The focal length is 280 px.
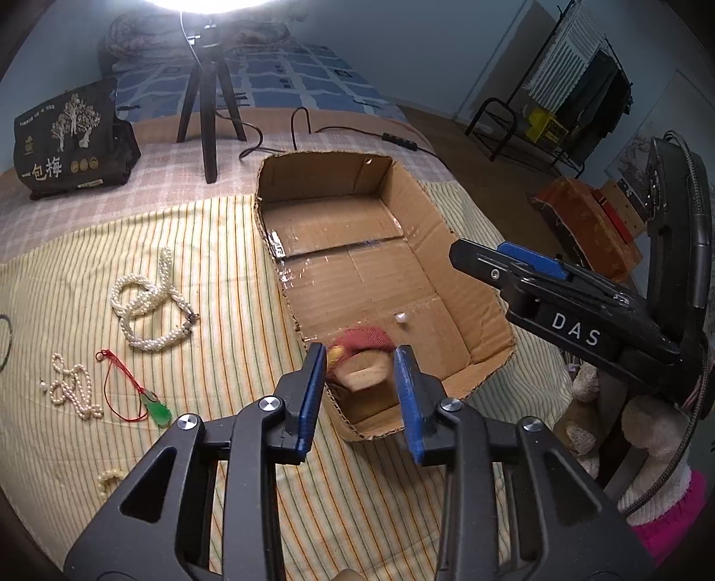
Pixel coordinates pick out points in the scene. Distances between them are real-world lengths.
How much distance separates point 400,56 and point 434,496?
1.909 meters

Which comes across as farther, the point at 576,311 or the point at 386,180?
the point at 386,180

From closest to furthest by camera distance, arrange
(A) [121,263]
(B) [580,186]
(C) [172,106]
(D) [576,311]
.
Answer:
(D) [576,311] → (A) [121,263] → (C) [172,106] → (B) [580,186]

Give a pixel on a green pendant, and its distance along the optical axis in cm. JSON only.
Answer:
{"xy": [157, 409], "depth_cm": 15.1}

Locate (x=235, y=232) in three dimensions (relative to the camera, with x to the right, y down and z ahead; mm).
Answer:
(-125, -51, 258)

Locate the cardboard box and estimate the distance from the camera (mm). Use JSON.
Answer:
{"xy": [420, 192], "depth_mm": 289}

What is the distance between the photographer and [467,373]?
225 mm

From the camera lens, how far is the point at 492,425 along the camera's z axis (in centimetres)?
7.0

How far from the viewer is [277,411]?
0.071 metres

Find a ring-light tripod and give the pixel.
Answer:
[208,90]

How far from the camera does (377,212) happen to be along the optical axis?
1.074 feet

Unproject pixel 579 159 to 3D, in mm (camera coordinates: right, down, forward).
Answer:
(1996, -1109, 1696)

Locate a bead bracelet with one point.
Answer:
(105, 479)

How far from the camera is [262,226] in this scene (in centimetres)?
19.6

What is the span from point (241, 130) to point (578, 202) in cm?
159.7

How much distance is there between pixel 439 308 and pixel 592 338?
0.672 feet

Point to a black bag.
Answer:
[67, 139]

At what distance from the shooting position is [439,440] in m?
0.066

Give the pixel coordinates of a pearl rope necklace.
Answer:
[152,304]

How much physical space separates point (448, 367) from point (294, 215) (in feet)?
0.727

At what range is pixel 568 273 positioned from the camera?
0.490 feet

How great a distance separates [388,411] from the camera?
0.207 m

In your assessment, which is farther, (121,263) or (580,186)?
(580,186)
